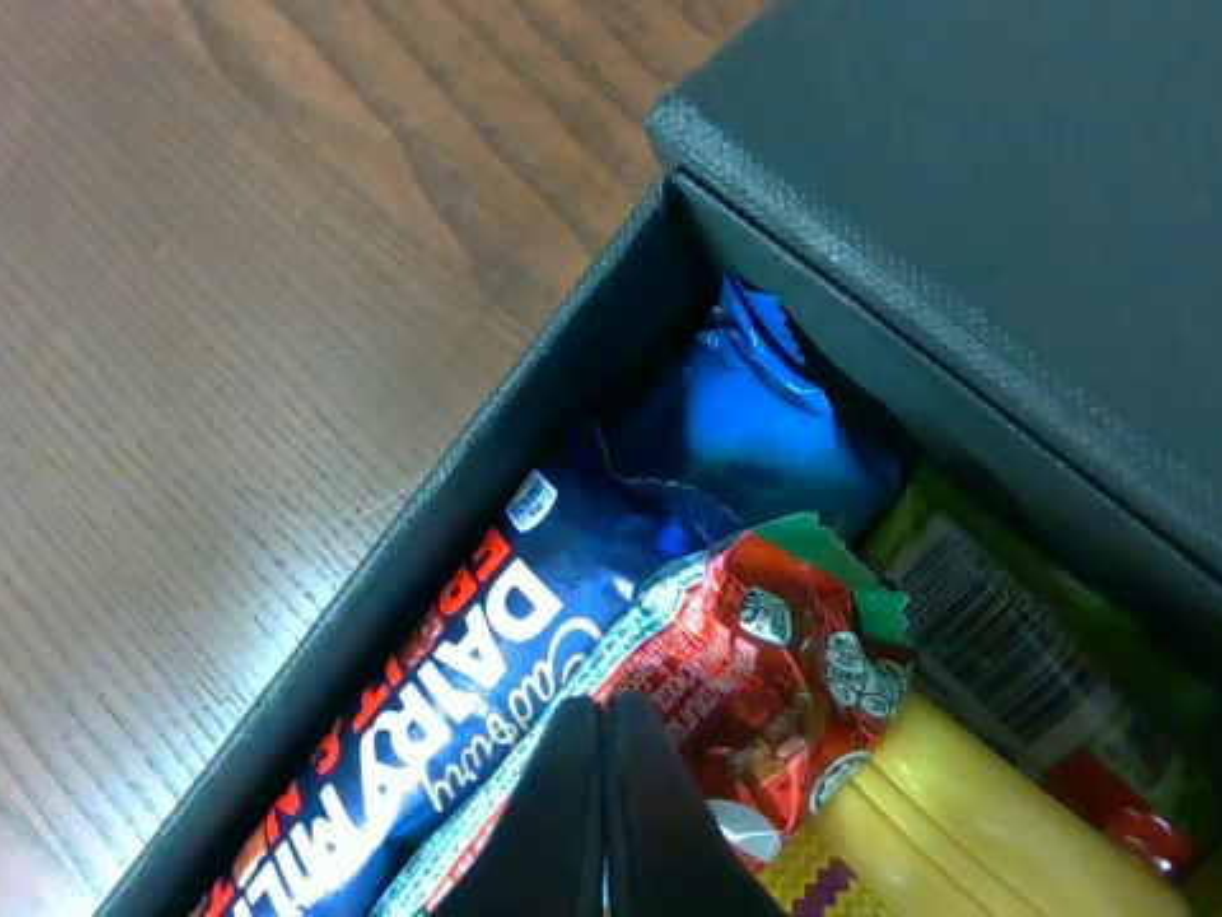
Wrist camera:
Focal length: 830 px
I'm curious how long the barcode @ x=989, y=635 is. roughly 3.5 cm
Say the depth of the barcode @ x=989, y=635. roughly 13.1 cm
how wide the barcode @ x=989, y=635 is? roughly 1.8 cm
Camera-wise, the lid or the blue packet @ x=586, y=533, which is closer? the lid
